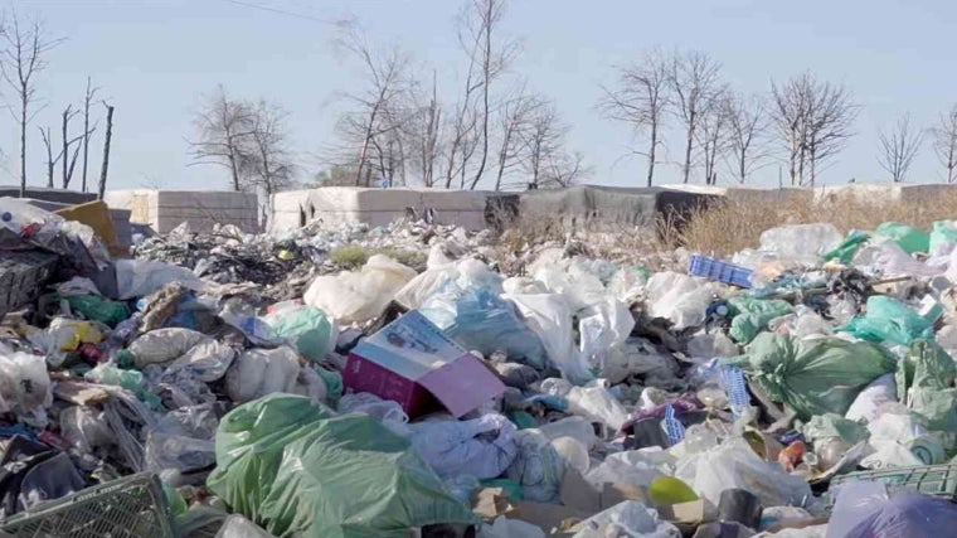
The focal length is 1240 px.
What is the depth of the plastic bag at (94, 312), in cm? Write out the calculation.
Opposite edges: (65, 297), (130, 314)
True size ≈ 38.4 cm
Apparent size = √((130 - 65)² + (314 - 297)²) = 67 px
Distance = focal length · true size / apparent size = 1240 · 38.4 / 67 = 710.7 cm
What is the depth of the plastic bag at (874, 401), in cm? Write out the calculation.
Opposite edges: (844, 417), (895, 380)
True size ≈ 34.1 cm
Apparent size = √((895 - 844)² + (417 - 380)²) = 63 px
Distance = focal length · true size / apparent size = 1240 · 34.1 / 63 = 671.2 cm
